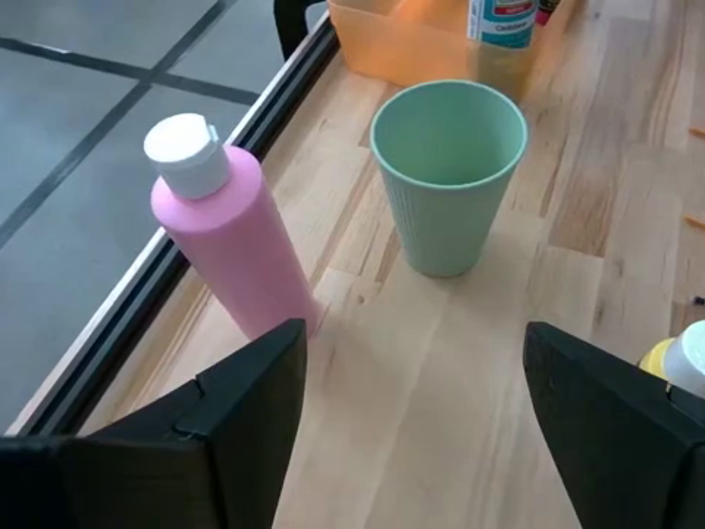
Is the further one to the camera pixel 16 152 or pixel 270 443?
pixel 16 152

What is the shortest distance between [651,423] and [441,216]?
0.651 feet

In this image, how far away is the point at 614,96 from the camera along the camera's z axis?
15.72 inches

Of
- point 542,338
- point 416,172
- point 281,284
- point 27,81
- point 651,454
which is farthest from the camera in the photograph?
point 27,81

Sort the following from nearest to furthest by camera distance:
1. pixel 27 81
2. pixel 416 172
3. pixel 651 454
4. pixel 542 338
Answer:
pixel 651 454 < pixel 542 338 < pixel 416 172 < pixel 27 81

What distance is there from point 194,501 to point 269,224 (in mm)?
173

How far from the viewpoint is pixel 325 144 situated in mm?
408

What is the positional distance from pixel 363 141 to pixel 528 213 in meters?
0.150

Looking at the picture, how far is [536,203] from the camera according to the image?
0.348 m

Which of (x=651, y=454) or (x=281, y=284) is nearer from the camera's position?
(x=651, y=454)

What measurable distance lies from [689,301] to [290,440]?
30.2 cm

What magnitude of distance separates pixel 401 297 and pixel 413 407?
0.246ft

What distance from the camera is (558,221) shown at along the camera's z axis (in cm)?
33.8

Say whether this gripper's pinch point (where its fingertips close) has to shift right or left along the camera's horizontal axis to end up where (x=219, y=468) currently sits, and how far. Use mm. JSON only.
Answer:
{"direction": "left", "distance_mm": 33}

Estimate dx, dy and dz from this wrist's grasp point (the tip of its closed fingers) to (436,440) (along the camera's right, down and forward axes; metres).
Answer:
(0.033, 0.080, 0.159)

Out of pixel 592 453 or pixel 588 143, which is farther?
pixel 588 143

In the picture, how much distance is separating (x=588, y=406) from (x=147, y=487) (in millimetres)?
67

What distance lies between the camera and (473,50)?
363 millimetres

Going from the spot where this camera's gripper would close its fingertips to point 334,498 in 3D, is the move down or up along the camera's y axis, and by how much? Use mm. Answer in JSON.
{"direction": "down", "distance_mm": 108}

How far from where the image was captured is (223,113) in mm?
1792

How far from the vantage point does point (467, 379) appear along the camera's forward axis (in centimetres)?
28.4

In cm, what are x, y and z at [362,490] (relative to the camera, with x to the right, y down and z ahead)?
(0.5, 12.4, 25.9)

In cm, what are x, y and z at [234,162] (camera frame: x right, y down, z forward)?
(-5.1, -4.4, 20.9)

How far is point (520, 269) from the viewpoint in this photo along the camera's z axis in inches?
12.59

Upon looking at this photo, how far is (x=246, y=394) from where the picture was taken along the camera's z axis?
7.1cm

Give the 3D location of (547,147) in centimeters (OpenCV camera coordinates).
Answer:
(15.7, -9.4, 37.7)

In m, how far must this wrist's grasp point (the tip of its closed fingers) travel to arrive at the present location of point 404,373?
0.189
